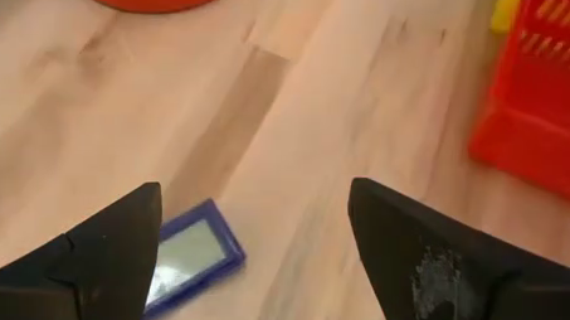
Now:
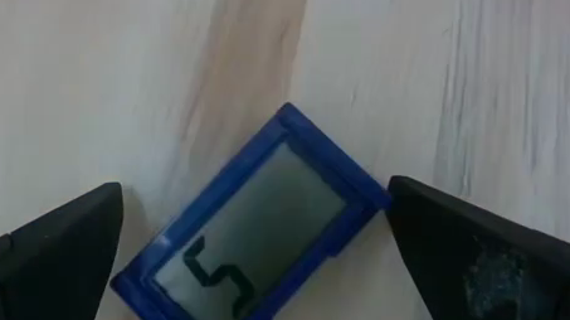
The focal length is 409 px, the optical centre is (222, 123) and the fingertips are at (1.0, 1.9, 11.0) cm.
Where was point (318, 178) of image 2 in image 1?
[216, 241]
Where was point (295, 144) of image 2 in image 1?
[208, 221]
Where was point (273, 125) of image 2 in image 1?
[199, 208]
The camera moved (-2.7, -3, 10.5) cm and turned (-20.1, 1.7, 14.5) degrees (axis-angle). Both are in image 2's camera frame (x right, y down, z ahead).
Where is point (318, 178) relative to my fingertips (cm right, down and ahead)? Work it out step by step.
Match in image 1: (216, 241)
Lens distortion: small
With the camera's turn undone = (216, 241) rotated by (20.1, -1.7, -14.5) degrees = (215, 95)
Disparity in x = 215 − 318 = -103 px
Pixels from centre = 215 − 222 = -7 px
Depth = (focal length × move right − pixels from centre × move ahead) / disparity = (409 × (-2.7) − (-7) × 10.5) / (-103) = (-1104.3 − (-73.5)) / (-103) = -1030.8 / (-103) = 10.0 cm
Right of the camera = (x − centre x) × depth / focal length = (318 − 222) × 10.0 / 409 = 2.3 cm
Down from the camera = (y − centre y) × depth / focal length = (178 − 123) × 10.0 / 409 = 1.3 cm
From the fingertips = (right, down, depth) − fingertips = (2.3, 1.3, 10.0) − (1.0, 1.9, 11.0) = (1.3, -0.6, -1.0) cm
Between the fingers? yes
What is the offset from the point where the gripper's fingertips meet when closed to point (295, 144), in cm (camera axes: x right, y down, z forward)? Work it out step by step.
Match in image 1: (208, 221)
Lens distortion: small
With the camera's turn undone = (208, 221) rotated by (20.1, -1.7, -14.5) degrees = (203, 79)
Disparity in x = 203 − 295 = -92 px
Pixels from centre = 203 − 222 = -19 px
Depth = (focal length × move right − pixels from centre × move ahead) / disparity = (409 × (-2.7) − (-19) × 10.5) / (-92) = (-1104.3 − (-199.5)) / (-92) = -904.8 / (-92) = 9.8 cm
Right of the camera = (x − centre x) × depth / focal length = (295 − 222) × 9.8 / 409 = 1.7 cm
Down from the camera = (y − centre y) × depth / focal length = (144 − 123) × 9.8 / 409 = 0.5 cm
From the fingertips = (right, down, depth) − fingertips = (1.7, 0.5, 9.8) − (1.0, 1.9, 11.0) = (0.7, -1.4, -1.2) cm
Between the fingers? maybe
